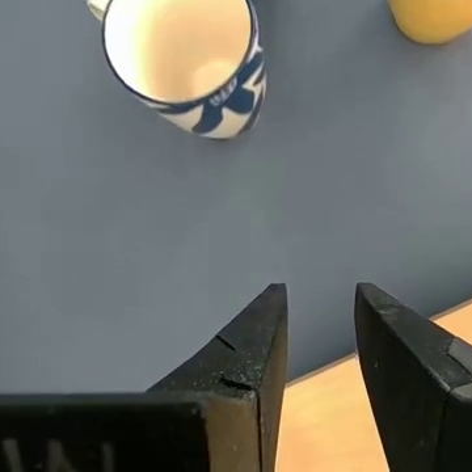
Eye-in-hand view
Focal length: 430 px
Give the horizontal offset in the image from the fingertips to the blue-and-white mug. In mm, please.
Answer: Left: 84 mm.
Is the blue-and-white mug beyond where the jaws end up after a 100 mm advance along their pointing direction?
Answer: Yes.
